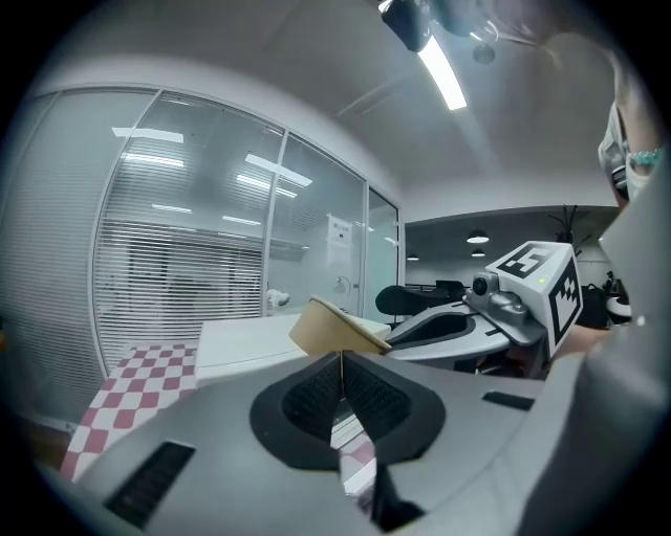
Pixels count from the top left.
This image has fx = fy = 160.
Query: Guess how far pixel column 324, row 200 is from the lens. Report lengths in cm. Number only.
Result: 134.1
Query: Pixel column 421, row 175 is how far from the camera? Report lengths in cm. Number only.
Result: 226.5
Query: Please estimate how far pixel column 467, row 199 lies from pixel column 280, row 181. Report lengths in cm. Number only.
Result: 249.6
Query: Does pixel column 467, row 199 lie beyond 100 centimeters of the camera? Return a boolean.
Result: True
